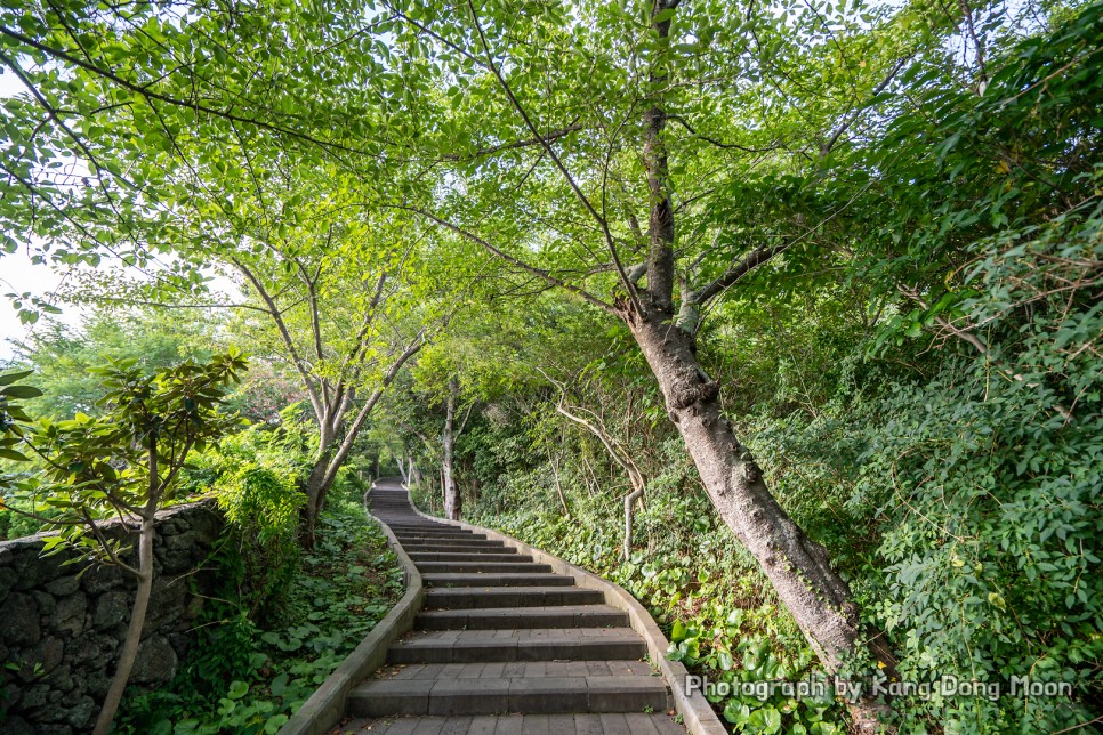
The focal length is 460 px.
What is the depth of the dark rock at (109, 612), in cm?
295.1
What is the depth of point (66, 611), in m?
2.748
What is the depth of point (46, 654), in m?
2.617
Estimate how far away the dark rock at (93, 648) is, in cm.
281.1
